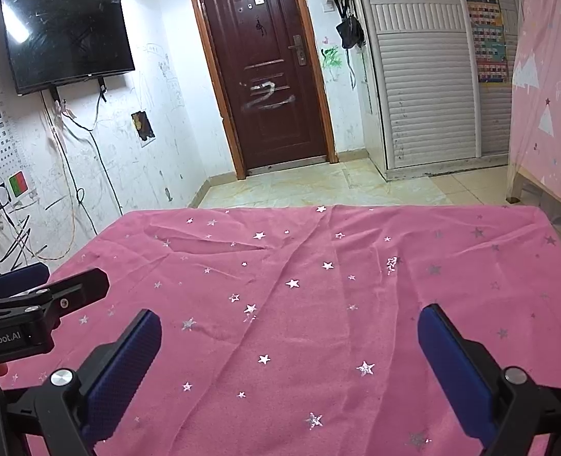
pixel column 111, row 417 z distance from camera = 2.7 in
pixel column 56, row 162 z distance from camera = 41.0 in
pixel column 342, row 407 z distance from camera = 5.9 in
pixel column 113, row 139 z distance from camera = 57.6 in
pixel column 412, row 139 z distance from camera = 78.5 in
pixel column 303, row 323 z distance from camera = 8.4 in
